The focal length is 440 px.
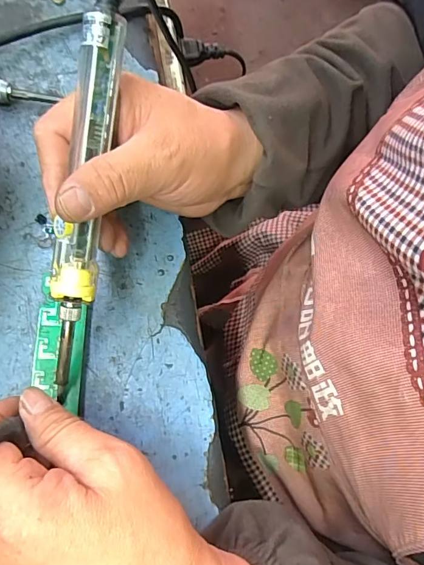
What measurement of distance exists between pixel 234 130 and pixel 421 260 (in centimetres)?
13.4

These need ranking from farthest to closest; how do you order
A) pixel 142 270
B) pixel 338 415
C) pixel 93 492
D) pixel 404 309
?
pixel 142 270, pixel 338 415, pixel 404 309, pixel 93 492

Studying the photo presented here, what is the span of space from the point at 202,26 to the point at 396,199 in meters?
1.383

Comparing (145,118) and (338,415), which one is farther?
(338,415)

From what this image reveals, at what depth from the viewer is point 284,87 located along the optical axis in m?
0.296

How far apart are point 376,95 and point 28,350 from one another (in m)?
0.299

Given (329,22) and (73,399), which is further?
(329,22)

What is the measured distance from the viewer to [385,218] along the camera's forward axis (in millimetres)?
229

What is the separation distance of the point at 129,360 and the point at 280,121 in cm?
17.6

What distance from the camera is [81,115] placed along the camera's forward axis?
0.237 m

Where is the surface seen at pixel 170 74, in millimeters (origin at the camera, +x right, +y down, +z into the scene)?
(-37, -176, 395)

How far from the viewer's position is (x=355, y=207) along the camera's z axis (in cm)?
25.5

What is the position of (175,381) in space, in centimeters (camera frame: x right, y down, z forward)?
(-2.4, 6.5, 28.2)

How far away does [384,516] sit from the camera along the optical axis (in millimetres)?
243

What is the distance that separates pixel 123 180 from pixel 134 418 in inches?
5.78

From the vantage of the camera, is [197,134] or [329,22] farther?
[329,22]

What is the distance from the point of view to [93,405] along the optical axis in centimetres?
27.6

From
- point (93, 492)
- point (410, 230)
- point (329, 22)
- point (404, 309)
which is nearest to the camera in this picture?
point (93, 492)

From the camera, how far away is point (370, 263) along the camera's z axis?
26.5 centimetres

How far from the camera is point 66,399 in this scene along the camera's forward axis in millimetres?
269

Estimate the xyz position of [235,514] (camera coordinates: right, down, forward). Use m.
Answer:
(0.014, 0.137, 0.251)

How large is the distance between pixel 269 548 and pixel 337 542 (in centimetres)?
14.0

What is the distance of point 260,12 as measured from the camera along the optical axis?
1466 mm
